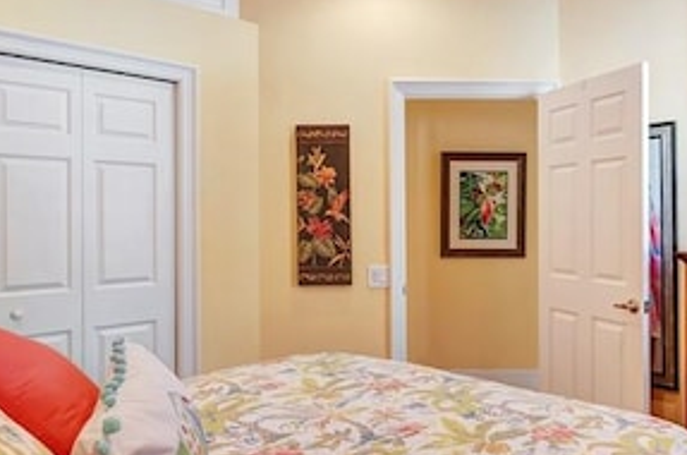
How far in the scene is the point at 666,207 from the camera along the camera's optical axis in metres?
2.96

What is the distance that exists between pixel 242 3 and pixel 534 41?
63.5 inches

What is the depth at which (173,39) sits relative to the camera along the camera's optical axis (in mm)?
3230

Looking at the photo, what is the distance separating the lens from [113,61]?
3.06 metres

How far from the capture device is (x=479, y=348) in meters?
4.61

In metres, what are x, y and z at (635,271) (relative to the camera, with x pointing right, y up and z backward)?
(1.30, -0.19, -2.68)

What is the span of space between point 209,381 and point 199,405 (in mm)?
243

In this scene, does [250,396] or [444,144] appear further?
[444,144]

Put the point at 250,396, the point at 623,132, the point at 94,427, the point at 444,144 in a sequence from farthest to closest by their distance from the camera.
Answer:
1. the point at 444,144
2. the point at 623,132
3. the point at 250,396
4. the point at 94,427

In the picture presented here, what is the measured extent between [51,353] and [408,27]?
270 centimetres

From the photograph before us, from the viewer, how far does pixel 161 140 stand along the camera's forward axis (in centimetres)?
329

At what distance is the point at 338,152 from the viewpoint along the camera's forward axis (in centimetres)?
347

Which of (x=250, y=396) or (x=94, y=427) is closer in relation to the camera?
(x=94, y=427)

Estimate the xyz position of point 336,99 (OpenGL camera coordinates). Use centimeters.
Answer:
(-2, 70, -349)

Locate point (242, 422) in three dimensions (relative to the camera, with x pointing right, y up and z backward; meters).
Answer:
(-0.25, -0.51, -1.69)

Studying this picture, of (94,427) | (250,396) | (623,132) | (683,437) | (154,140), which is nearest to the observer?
(94,427)

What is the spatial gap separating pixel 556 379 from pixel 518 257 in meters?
1.47

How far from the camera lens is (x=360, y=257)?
3.49m

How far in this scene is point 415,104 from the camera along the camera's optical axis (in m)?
4.58

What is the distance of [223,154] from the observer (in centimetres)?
342

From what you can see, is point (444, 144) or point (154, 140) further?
point (444, 144)

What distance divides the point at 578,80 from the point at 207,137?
199 centimetres

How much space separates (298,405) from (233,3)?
244 centimetres
